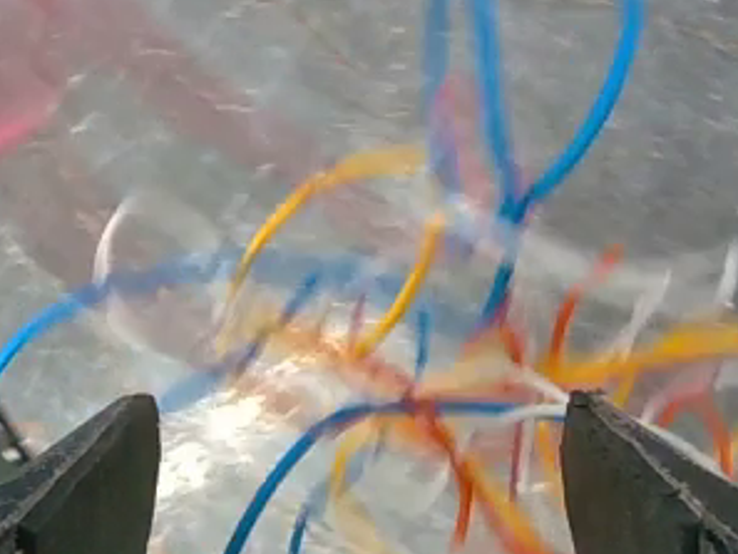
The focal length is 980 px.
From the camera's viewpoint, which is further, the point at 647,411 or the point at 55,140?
the point at 55,140

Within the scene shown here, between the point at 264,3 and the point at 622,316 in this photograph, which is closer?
the point at 622,316

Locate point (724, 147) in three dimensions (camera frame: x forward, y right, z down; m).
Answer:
(0.272, 0.099, -0.036)

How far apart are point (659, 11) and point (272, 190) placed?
0.417ft

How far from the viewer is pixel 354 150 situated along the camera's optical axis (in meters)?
0.301

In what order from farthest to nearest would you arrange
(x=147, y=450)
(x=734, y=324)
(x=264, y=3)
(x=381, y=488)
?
(x=264, y=3)
(x=381, y=488)
(x=734, y=324)
(x=147, y=450)

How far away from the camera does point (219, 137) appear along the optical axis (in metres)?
0.314

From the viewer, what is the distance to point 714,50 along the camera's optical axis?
0.276m

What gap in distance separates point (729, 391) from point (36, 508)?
0.692ft

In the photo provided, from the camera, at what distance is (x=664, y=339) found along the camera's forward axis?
0.270m

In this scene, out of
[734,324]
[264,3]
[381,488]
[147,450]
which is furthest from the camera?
[264,3]

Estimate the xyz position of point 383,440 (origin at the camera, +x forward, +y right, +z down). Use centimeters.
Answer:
(28.7, 0.4, 4.9)

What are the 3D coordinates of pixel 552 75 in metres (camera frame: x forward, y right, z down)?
(0.288, 0.054, -0.059)

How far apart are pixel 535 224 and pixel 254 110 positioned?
9.7 centimetres

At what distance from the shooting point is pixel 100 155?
32.5 cm

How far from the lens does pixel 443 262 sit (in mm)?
289

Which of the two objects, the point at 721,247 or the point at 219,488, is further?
the point at 219,488

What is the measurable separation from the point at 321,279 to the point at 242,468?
2.48 inches

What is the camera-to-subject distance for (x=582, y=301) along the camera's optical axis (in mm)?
277

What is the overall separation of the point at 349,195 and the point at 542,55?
2.80 inches

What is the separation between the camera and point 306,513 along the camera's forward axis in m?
0.291

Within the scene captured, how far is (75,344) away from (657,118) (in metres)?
0.195

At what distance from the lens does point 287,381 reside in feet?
0.976
